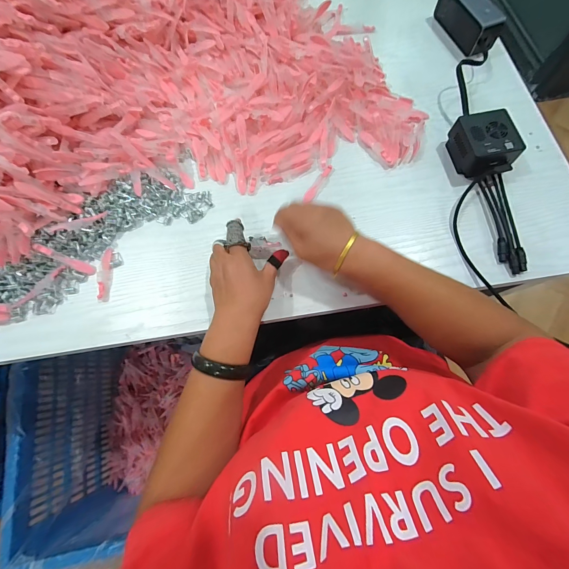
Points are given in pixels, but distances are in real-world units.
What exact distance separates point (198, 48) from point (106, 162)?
28.3 cm

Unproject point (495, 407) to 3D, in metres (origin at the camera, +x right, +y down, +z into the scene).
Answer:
(0.173, 0.099, 0.235)

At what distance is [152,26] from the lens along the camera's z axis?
48.8cm

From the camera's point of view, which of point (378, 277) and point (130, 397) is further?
point (130, 397)

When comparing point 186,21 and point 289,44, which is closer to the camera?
point 289,44

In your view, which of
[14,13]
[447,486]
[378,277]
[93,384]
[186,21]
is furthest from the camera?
[93,384]

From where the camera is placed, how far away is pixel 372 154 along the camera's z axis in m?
0.44

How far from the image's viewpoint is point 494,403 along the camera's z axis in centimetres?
23.8

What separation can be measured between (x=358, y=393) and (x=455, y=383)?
3.67 inches

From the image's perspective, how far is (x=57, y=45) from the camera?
1.451 feet

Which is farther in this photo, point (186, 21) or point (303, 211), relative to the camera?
point (186, 21)

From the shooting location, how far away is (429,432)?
235mm

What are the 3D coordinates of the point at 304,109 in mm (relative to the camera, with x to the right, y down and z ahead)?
(34, -284, 447)

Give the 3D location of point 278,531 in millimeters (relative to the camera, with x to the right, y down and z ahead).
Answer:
(-3, 165, 204)

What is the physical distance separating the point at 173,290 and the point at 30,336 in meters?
0.21

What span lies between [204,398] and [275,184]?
12.50 inches

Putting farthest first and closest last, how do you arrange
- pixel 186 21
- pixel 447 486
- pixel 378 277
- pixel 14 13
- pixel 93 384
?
pixel 93 384 > pixel 186 21 > pixel 14 13 > pixel 378 277 > pixel 447 486

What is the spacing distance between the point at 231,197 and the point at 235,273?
0.526ft

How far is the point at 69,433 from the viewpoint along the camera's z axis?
836 mm

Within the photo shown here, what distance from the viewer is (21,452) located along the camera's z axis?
0.71 meters

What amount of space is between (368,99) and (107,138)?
0.44m

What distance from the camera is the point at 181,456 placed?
30.6cm

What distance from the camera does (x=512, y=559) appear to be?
155mm
